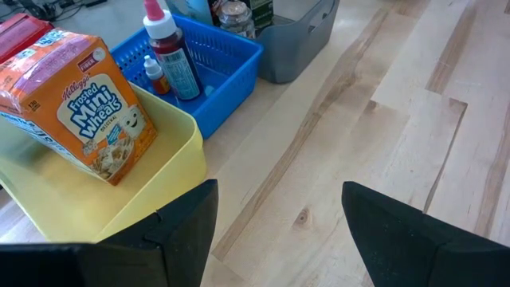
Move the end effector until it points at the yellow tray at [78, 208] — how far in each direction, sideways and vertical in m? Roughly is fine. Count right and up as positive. [-0.18, -0.09]
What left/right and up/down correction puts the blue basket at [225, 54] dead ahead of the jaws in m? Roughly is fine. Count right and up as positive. [-0.05, 0.05]
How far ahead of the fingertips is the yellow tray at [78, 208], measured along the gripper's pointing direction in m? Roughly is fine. 0.11
